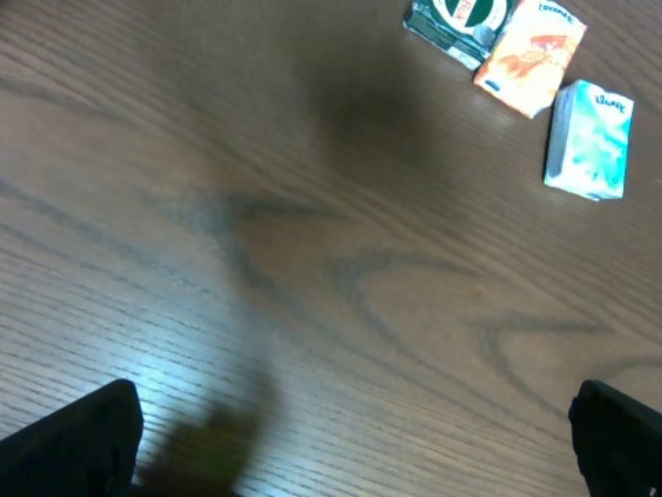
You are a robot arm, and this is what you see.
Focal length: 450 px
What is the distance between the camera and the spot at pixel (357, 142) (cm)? Somewhere near 29.3 cm.
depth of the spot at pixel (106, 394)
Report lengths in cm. Around 8.9 cm.
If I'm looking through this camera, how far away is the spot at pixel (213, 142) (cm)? 27.4 cm.
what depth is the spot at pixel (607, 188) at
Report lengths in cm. Estimated at 30.3 cm.
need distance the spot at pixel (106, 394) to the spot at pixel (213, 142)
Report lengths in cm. 20.8 cm or so.
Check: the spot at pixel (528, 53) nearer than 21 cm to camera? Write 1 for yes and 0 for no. 0
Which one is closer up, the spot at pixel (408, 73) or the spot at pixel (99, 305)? The spot at pixel (99, 305) sits closer.
